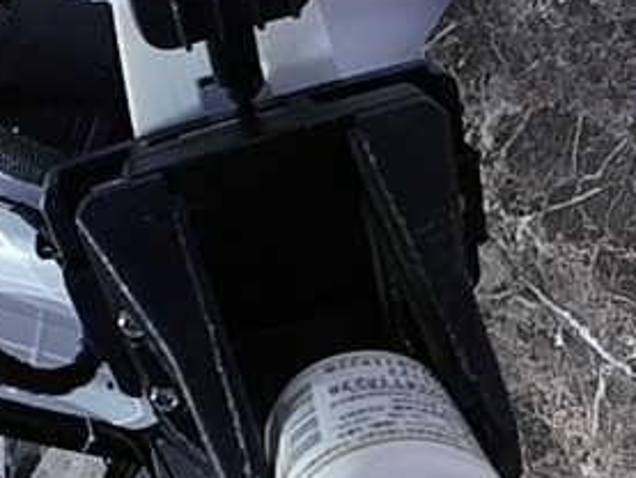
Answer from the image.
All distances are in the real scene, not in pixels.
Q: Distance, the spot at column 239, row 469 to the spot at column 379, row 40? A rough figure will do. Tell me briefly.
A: Straight line: 25 in.
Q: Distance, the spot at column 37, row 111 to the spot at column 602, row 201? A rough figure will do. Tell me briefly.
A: Straight line: 13 in.
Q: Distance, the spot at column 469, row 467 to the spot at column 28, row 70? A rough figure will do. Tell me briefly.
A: Straight line: 7 in.
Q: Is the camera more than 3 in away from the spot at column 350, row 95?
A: Yes.
